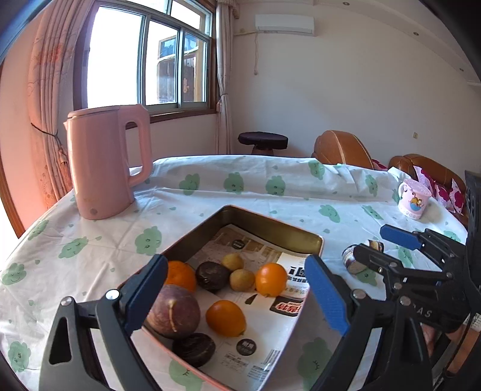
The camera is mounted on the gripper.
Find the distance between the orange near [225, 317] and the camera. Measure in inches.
Around 5.5 inches

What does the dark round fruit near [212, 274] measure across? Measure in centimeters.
Around 3.8 centimeters

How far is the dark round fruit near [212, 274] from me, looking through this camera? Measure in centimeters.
Around 18.7 centimeters

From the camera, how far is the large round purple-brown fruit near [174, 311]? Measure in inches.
Around 4.5 inches

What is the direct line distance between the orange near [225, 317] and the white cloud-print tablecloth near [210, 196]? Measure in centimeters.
Around 26.8 centimeters

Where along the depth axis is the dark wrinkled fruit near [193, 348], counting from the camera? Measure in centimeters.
Around 11.1 centimeters

